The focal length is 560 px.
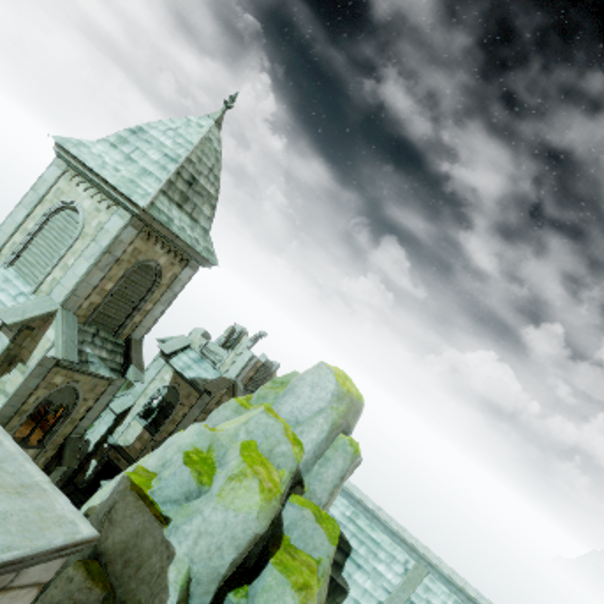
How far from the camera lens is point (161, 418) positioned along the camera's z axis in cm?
4148

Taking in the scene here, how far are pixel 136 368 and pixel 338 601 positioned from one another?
13413mm

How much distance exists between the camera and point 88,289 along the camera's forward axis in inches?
916

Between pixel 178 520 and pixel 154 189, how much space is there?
46.9ft

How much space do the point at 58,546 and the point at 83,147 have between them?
24281mm

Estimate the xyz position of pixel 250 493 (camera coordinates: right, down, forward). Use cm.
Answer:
(-117, 457, 1319)

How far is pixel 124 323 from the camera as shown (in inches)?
1010

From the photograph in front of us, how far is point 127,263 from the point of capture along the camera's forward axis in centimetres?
2398

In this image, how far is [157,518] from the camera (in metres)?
13.1

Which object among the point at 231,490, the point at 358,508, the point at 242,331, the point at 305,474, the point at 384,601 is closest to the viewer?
the point at 231,490

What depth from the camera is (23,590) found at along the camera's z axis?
3029 mm

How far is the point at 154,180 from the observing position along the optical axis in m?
23.9

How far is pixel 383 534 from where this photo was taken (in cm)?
2493

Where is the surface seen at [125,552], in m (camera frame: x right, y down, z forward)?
(-3.94, 5.72, 12.87)

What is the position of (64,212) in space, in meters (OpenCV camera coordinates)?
(-9.24, -3.41, 24.35)

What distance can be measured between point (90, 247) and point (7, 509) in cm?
2133

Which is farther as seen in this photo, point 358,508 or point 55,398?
point 358,508

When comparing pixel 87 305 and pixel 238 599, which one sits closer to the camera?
pixel 238 599

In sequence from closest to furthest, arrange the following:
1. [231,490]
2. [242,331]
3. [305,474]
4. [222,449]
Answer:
[231,490]
[222,449]
[305,474]
[242,331]

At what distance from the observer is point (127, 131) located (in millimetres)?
25631

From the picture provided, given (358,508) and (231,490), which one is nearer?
(231,490)

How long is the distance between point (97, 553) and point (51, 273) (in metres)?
13.3

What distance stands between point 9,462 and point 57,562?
639 millimetres
